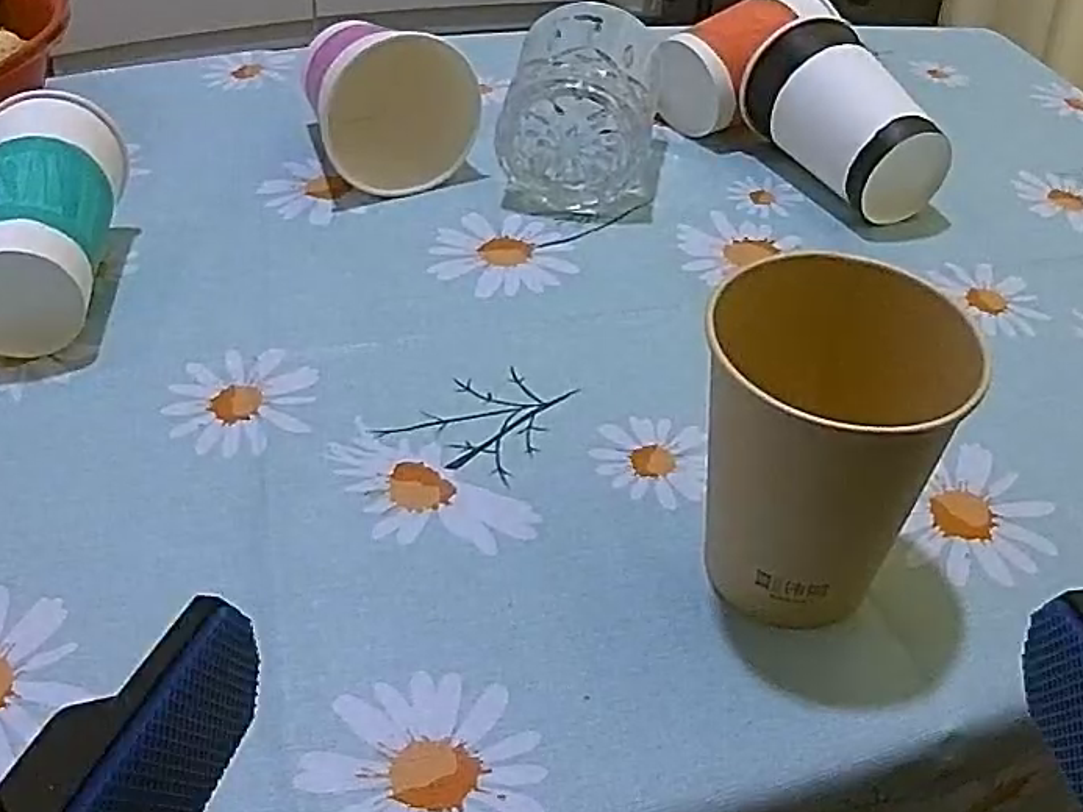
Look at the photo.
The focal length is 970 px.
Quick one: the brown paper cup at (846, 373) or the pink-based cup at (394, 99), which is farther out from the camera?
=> The pink-based cup is further away.
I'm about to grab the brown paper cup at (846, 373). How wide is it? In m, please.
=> The brown paper cup at (846, 373): about 0.056 metres.
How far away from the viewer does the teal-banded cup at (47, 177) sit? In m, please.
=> Roughly 0.310 metres from the viewpoint.
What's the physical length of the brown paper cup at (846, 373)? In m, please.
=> around 0.099 metres
